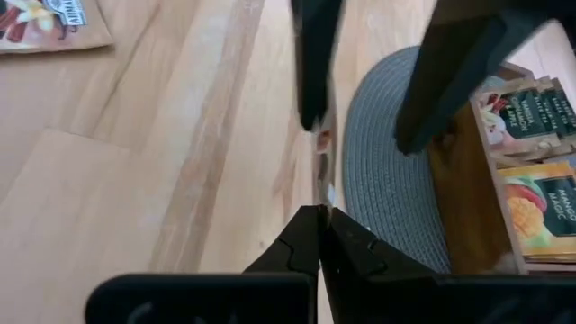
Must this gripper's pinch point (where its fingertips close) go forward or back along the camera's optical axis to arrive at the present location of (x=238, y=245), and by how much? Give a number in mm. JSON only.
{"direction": "forward", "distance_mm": 58}

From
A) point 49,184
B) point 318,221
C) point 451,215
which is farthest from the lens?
point 451,215

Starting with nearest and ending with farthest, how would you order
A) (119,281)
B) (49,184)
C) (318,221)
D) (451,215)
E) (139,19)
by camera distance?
(119,281)
(318,221)
(49,184)
(139,19)
(451,215)

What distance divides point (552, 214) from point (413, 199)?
0.093m

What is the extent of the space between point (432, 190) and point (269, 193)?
14.4cm

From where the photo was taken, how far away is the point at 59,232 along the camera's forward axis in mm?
137

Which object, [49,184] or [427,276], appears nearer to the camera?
[427,276]

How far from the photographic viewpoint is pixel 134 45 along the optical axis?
18.6 cm

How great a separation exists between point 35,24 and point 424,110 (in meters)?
0.205

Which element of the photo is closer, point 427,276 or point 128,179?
point 427,276

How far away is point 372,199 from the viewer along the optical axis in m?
0.216

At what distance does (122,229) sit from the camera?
0.484 ft

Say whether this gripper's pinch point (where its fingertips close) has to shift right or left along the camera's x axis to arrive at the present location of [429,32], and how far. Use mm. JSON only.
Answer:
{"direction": "right", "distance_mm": 40}

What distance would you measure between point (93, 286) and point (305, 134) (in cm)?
15.2

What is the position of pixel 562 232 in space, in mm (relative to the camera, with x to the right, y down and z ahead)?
(188, 48, 201)

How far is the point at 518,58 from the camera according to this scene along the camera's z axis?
409mm

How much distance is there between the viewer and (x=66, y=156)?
14.9 cm

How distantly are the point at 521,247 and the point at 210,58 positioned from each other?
0.255 meters

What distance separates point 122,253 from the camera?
144 millimetres

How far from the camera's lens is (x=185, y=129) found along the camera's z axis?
18.0 centimetres

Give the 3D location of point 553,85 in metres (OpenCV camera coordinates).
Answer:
(0.217, -0.063, 0.239)

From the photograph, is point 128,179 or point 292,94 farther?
point 292,94

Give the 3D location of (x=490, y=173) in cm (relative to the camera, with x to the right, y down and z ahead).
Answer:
(14.1, 0.7, 20.4)

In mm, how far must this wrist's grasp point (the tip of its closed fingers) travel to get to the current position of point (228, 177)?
86

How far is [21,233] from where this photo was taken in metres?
0.131

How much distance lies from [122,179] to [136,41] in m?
0.093

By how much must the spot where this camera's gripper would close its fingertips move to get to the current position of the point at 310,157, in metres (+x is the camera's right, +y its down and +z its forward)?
(0.005, -0.022, 0.101)
